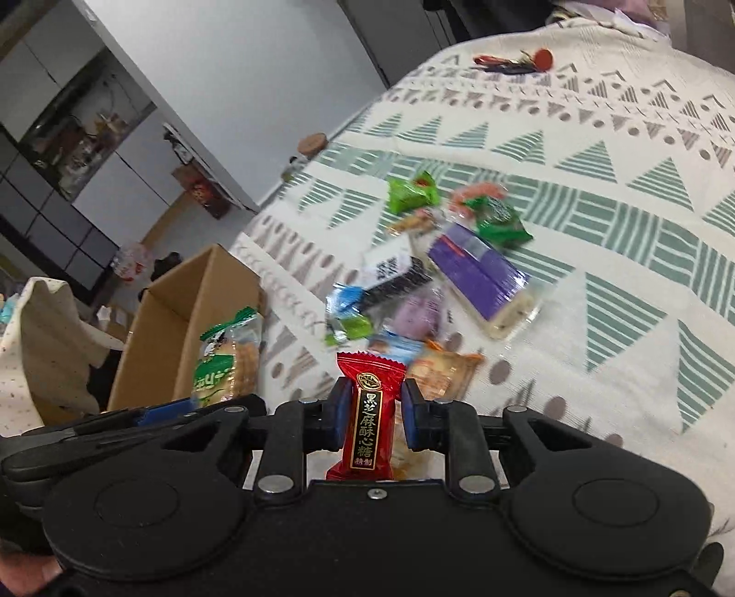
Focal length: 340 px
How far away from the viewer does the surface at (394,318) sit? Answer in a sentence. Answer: The camera sees the surface at (394,318) at a depth of 278 millimeters.
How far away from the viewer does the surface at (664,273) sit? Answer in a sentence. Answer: The camera sees the surface at (664,273) at a depth of 191 millimeters.
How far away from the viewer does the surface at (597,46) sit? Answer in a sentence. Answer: The camera sees the surface at (597,46) at a depth of 369 millimeters.
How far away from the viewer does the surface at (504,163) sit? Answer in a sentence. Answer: The camera sees the surface at (504,163) at a depth of 336 millimeters.
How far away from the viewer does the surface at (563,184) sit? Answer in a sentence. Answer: The camera sees the surface at (563,184) at a depth of 285 millimeters.
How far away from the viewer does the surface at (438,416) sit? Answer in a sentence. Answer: The camera sees the surface at (438,416) at a depth of 96 millimeters.
